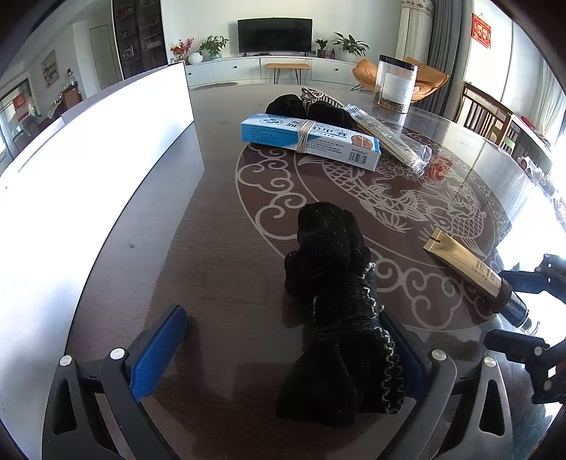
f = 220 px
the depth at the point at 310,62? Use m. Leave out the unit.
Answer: 1.85
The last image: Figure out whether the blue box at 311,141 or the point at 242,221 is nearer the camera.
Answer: point at 242,221
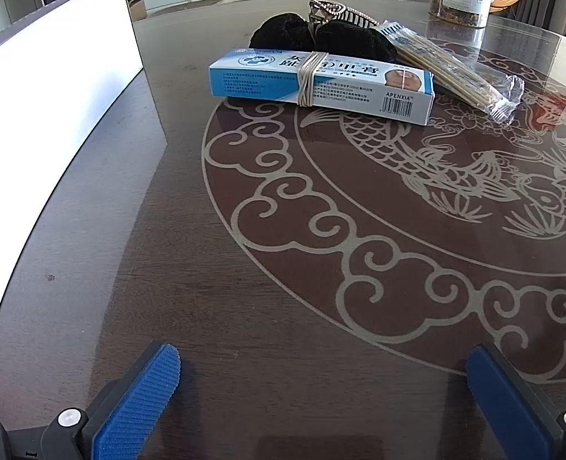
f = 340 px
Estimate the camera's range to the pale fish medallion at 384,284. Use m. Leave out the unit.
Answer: 0.13
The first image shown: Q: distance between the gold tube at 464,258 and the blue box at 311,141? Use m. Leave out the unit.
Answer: 0.17
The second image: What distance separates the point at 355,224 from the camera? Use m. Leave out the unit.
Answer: 0.15
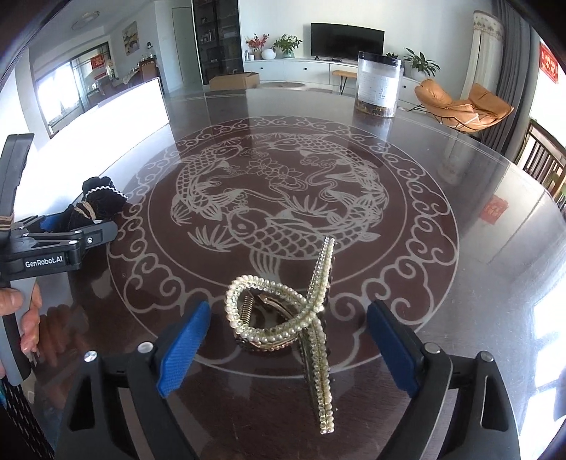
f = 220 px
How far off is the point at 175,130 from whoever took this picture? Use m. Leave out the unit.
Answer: 0.31
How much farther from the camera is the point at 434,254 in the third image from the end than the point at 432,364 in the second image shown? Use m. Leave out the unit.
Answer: 0.03
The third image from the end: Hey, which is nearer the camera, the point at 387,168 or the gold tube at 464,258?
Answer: gold tube at 464,258
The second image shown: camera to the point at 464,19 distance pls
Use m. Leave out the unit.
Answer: 0.34
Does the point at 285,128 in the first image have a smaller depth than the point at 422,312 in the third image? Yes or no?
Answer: No
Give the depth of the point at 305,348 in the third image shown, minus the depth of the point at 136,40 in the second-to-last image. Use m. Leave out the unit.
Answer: -0.28
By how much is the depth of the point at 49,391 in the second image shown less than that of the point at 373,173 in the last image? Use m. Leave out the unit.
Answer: 0.09
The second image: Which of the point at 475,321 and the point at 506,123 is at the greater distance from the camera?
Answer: point at 506,123
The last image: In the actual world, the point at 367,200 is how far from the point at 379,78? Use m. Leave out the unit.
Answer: 0.27
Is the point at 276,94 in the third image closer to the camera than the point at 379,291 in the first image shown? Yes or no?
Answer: No
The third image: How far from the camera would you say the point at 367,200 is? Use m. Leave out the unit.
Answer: 0.18
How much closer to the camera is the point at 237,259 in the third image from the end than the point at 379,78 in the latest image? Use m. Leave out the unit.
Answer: 0.13
